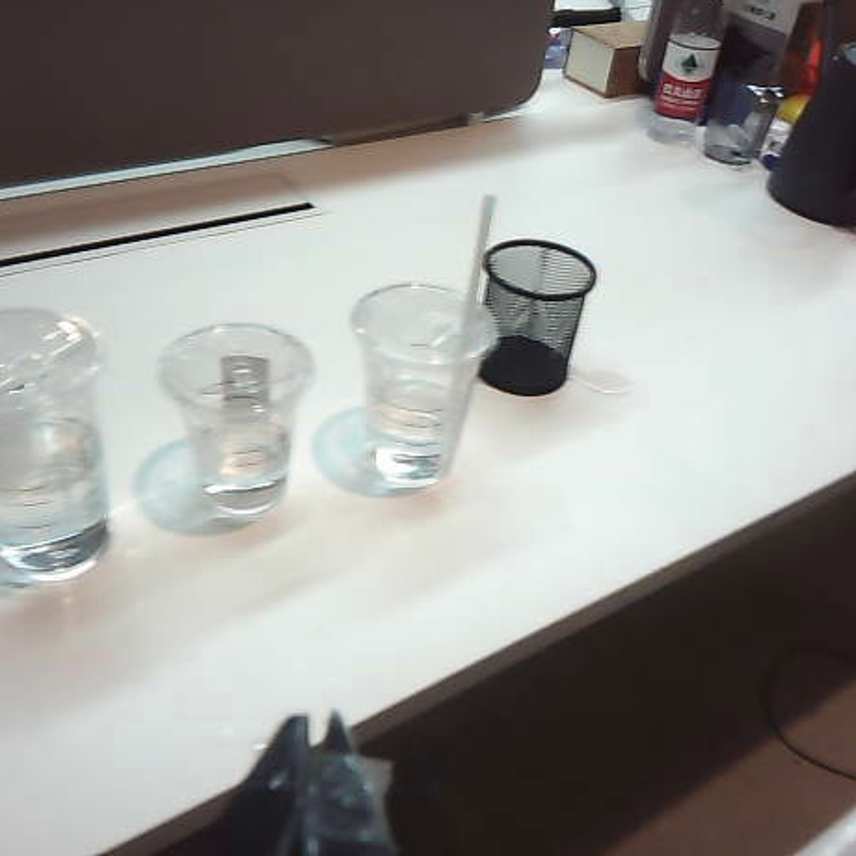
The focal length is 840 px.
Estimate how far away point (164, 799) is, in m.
0.426
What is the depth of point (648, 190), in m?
1.047
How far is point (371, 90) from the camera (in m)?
1.050
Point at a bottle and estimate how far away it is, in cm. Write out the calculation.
Position in the image: (693, 47)
Edge pixels: (668, 45), (715, 57)
Span in the image = √((715 − 668)² + (57 − 45)²) = 49 px
Actual span ≈ 6.2 cm
Depth = focal length × actual span / span in the image = 840 × 6.2 / 49 = 106.3 cm
